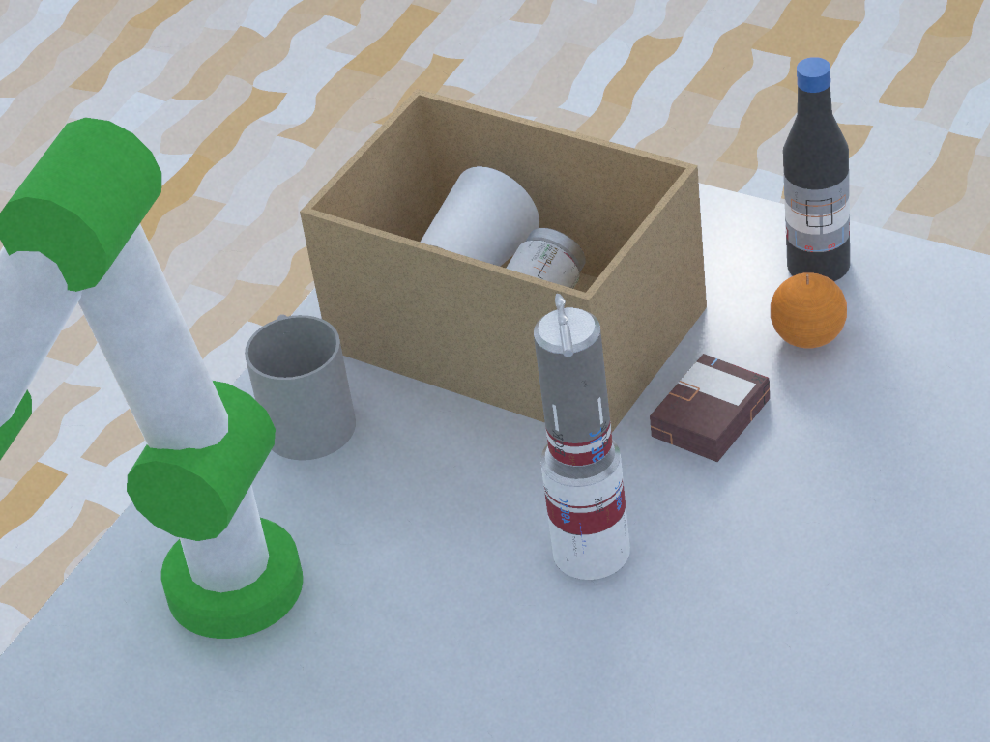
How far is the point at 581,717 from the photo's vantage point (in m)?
2.011

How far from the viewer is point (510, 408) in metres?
2.279

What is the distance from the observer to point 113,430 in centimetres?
339.3

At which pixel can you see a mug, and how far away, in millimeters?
(302, 385), 2203 millimeters

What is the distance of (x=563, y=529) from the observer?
6.829ft

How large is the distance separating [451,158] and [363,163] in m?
0.120

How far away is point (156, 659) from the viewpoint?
210.6 cm

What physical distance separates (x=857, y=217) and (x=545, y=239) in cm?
136.0

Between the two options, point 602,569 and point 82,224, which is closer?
point 82,224

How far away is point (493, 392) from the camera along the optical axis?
2278mm

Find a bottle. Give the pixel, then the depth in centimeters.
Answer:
(816, 180), 228.0 centimeters

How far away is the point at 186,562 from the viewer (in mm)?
2137

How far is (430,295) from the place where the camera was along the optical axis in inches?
87.97

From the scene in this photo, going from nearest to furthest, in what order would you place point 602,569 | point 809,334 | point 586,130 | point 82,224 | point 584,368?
point 82,224 < point 584,368 < point 602,569 < point 809,334 < point 586,130

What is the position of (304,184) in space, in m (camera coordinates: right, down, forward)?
(-0.286, -0.280, 3.748)

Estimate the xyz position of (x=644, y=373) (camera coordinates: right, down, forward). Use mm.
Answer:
(136, 2, 2273)

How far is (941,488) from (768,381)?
188 millimetres

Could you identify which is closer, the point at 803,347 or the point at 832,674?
the point at 832,674

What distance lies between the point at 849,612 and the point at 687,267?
15.35 inches
